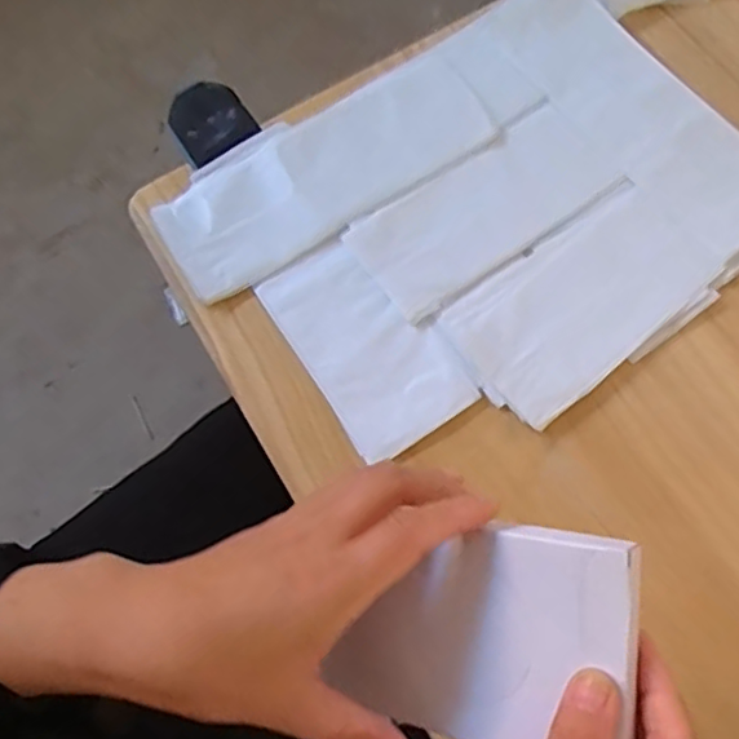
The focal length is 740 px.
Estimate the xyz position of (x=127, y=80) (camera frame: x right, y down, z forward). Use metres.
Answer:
(-0.401, -0.479, 1.223)

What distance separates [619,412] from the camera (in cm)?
48.4

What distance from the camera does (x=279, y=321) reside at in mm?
515

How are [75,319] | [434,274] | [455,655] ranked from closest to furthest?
[455,655]
[434,274]
[75,319]

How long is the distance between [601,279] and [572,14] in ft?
0.712

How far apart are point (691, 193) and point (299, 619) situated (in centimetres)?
42.2

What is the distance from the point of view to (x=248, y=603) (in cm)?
25.9

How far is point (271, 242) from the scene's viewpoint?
1.721 feet

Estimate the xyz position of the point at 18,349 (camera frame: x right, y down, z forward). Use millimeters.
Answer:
(-539, -31, 1131)

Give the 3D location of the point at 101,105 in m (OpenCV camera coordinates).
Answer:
(-0.443, -0.437, 1.220)

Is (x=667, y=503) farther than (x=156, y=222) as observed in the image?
No

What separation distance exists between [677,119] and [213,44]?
934mm

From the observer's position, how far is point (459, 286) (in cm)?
51.0

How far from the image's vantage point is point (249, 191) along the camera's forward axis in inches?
21.12

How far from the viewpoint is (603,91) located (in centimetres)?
54.8

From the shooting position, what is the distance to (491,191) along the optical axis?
53.3cm

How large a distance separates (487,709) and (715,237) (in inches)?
14.43

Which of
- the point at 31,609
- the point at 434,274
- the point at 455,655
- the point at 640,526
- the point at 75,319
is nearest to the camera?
the point at 31,609

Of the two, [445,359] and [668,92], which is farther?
[668,92]

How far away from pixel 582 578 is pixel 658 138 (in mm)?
384

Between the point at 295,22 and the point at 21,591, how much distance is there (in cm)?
121.1

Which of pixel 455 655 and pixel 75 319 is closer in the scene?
pixel 455 655

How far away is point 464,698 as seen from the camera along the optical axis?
29.6 centimetres
